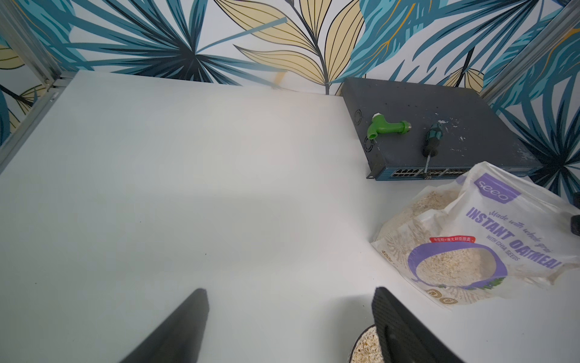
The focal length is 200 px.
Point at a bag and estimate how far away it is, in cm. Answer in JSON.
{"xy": [480, 236], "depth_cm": 22.7}
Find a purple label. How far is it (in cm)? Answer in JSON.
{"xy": [494, 189], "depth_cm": 20.6}
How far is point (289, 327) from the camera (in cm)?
27.7
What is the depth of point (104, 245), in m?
0.289
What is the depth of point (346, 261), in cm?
33.8
